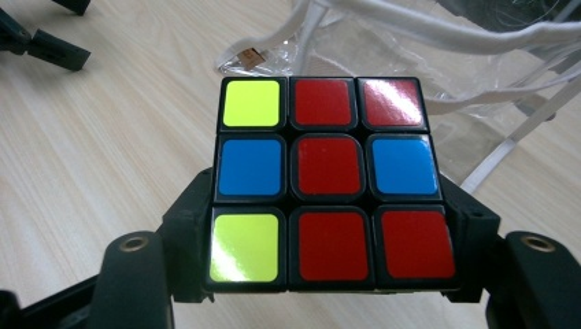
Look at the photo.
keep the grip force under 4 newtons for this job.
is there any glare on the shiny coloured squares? yes, a couple of the squares have bright reflections on them.
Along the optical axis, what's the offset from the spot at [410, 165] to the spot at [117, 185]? ~149 millimeters
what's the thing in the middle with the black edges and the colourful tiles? it's a puzzle cube, the kind you twist to solve.
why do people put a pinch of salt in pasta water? it seasons the pasta as it cooks so it tastes better.
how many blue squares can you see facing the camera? two blue squares
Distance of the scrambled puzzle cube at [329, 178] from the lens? ~78 millimeters
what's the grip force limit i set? the grip force limit is 4 newtons.
